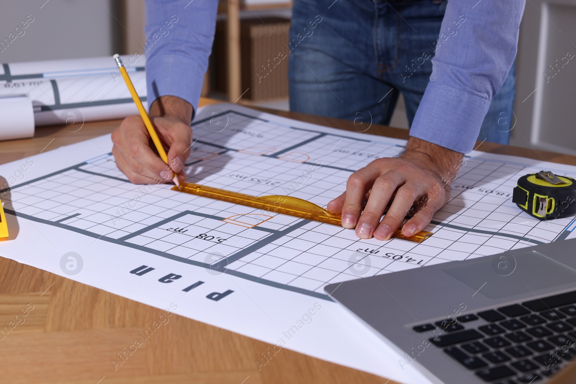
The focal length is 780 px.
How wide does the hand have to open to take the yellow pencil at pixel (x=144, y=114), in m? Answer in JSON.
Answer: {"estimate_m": 0.007}
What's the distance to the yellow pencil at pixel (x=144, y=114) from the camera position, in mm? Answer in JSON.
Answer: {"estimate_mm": 831}
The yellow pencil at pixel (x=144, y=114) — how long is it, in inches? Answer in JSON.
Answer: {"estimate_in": 6.1}
